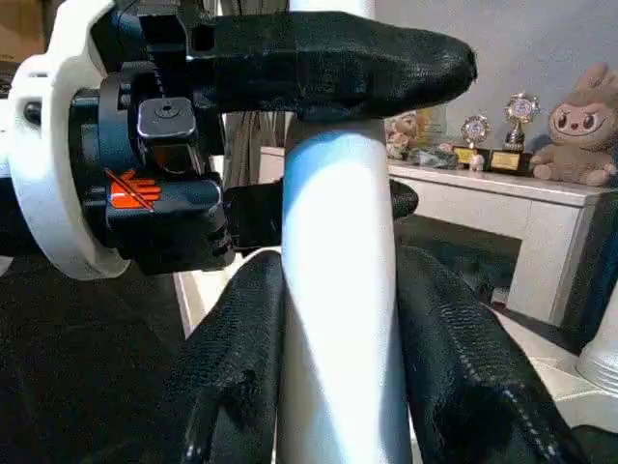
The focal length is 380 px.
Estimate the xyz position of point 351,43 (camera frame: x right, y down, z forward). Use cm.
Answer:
(1.1, -5.3, 10.4)

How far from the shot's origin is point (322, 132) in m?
0.118

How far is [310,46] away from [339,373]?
85 millimetres

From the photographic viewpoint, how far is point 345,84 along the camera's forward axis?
0.355ft

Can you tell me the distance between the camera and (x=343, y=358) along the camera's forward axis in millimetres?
90

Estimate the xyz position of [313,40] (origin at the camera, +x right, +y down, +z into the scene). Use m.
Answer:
(0.001, -0.054, 0.104)

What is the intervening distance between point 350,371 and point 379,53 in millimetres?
84

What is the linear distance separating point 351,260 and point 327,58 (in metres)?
0.055

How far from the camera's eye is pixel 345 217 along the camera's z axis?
4.05 inches

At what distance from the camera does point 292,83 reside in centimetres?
10.8

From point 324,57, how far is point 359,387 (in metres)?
0.085

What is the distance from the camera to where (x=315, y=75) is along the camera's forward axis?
4.20 inches

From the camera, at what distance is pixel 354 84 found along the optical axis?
108 mm

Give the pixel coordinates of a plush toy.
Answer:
(579, 101)

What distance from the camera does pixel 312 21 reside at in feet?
0.352
